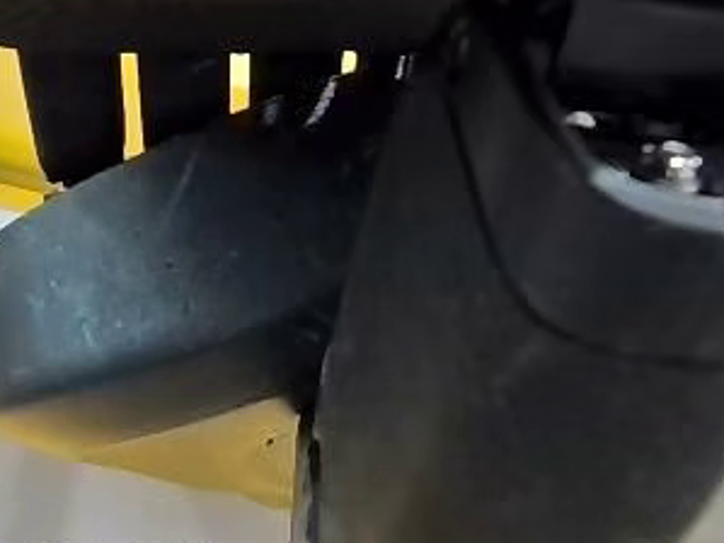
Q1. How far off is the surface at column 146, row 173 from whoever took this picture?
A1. 0.097 meters

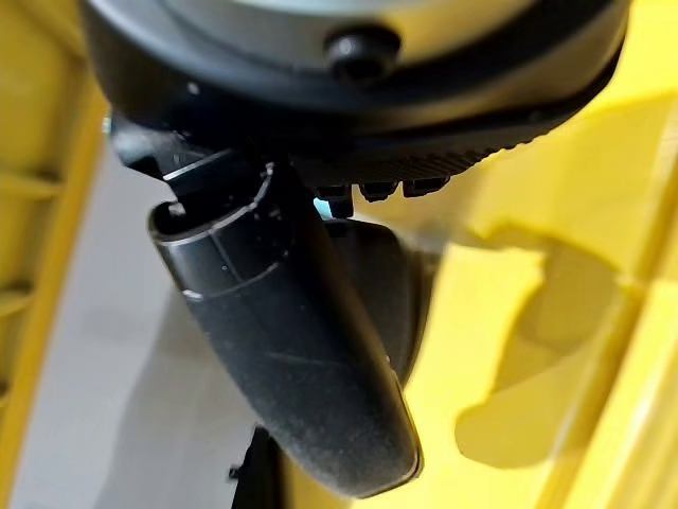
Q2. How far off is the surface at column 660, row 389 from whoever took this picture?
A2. 0.108 meters

